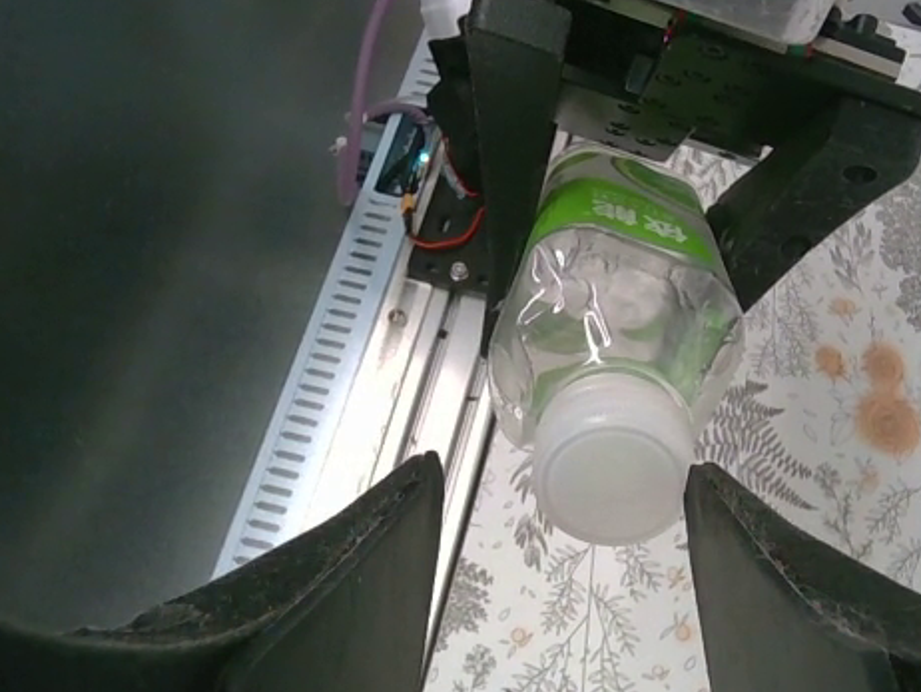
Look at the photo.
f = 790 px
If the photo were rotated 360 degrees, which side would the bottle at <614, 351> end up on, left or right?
right

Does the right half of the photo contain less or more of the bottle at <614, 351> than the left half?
more

